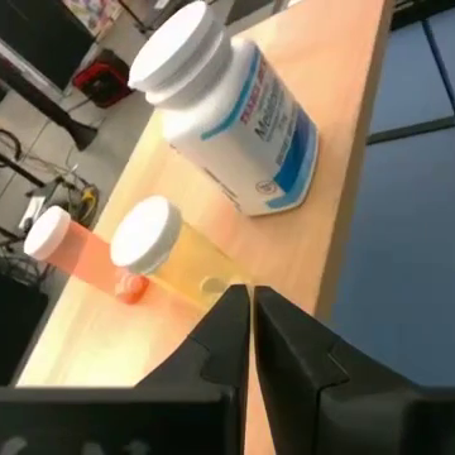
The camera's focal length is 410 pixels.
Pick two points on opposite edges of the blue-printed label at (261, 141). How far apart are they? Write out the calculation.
Physical span ≈ 5.0 cm
Edges: (219, 184), (298, 105)
Span in pixels = √((298 − 219)² + (184 − 105)²) = 112 px
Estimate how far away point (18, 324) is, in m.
2.392
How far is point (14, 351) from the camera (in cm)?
236.2
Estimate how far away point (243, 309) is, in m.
0.089
